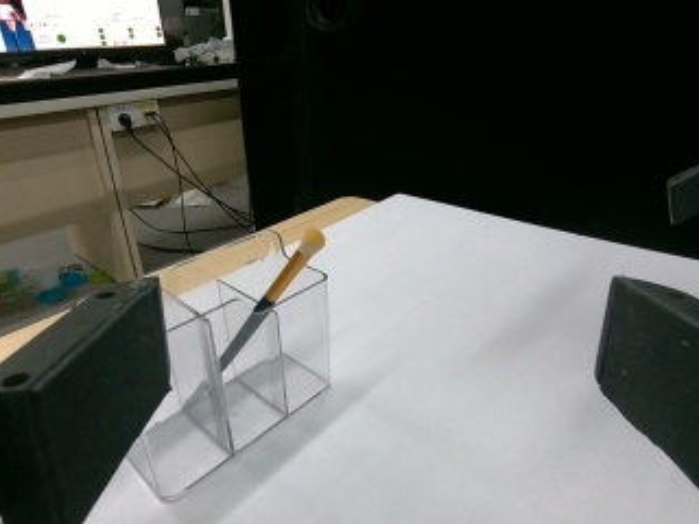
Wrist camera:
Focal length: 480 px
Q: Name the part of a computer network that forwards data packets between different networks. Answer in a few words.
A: A router
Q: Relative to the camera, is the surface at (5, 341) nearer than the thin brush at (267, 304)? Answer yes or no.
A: No
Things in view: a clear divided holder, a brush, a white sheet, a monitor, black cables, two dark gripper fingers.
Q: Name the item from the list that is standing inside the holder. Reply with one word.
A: Brush
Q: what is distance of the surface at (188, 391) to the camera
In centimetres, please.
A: About 23.4 cm
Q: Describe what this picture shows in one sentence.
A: Between two dark gripper fingers, a clear compartment holder with a brush leaning in it sits on a white-covered table, with a lit monitor and dangling cables in the background.
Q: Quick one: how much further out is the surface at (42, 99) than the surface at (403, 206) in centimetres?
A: About 31.0 cm
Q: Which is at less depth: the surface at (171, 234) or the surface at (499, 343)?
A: The surface at (499, 343)
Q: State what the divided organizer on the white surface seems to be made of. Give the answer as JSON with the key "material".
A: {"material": "clear plastic"}
